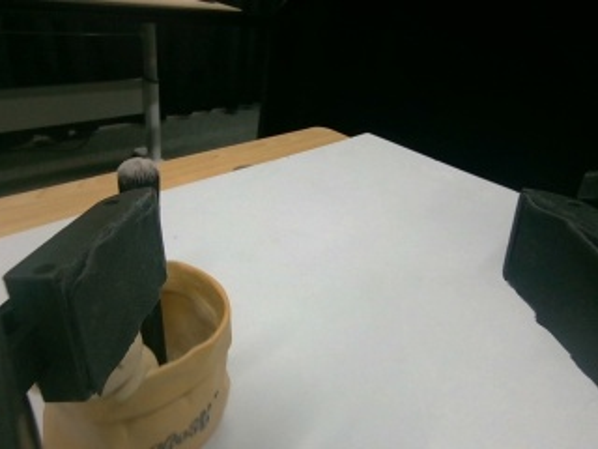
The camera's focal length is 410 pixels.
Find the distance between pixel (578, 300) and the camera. Around 7.8 centimeters
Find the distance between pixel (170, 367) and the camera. Around 15.6 centimeters
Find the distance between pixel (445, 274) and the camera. Around 37.0 centimeters
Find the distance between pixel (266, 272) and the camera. Around 33.4 centimeters
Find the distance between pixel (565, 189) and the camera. Around 74.3 centimeters
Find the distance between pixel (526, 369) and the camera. Around 28.3 centimeters
